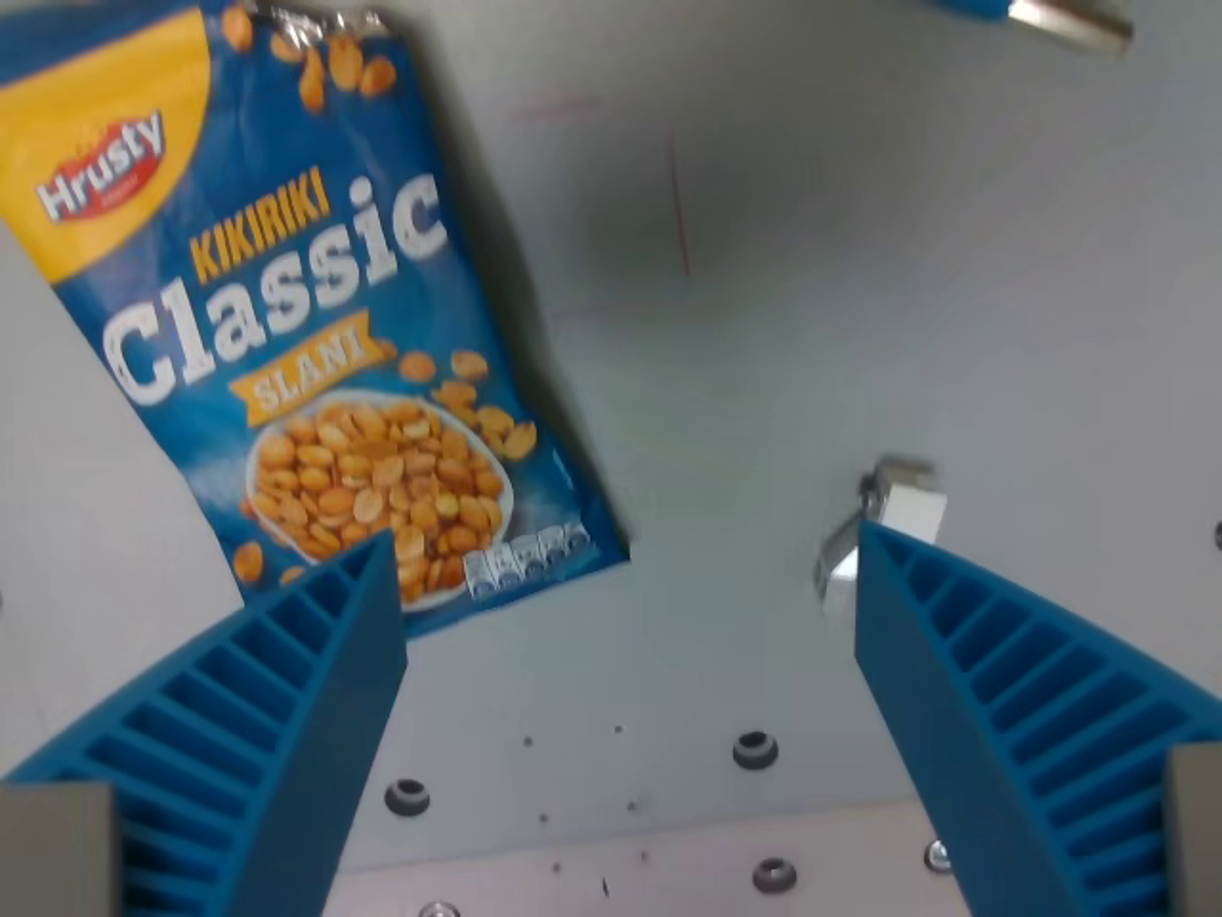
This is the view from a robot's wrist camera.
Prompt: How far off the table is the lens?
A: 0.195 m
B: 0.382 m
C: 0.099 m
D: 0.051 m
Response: B

